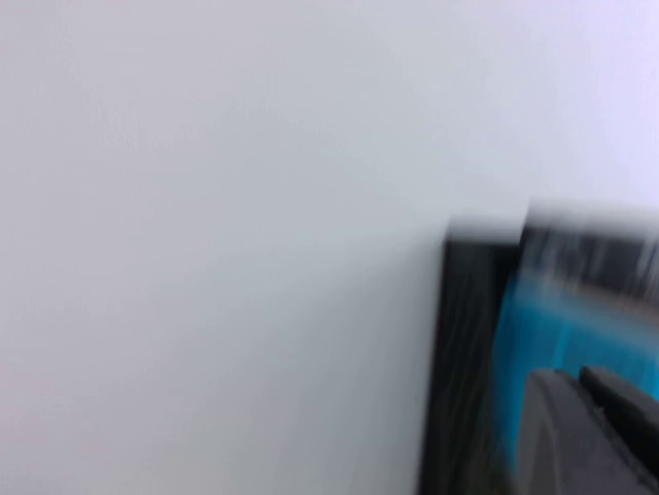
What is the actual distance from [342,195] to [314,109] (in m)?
0.083

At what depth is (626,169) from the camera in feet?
2.130

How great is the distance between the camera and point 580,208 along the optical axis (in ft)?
2.114

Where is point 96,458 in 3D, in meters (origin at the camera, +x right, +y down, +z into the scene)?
(-0.216, 0.188, 0.583)

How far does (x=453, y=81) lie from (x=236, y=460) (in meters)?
0.420

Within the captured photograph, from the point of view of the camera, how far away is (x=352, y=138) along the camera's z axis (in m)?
0.593

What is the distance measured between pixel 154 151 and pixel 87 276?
0.418 ft

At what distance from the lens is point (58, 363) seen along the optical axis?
1.864 ft

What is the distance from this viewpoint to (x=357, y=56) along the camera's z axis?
581 mm

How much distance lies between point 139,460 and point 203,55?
1.235 ft

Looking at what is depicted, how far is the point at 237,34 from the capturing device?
557 mm

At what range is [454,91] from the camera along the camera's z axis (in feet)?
1.982

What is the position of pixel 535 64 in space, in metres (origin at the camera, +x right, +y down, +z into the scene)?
(0.199, -0.184, 0.614)

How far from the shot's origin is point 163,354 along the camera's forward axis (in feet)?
1.910

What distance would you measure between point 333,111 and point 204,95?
0.386 ft

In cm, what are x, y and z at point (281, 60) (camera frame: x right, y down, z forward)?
(-4.5, -17.5, 56.8)

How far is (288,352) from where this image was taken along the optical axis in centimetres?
60.4

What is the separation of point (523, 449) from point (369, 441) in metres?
0.540
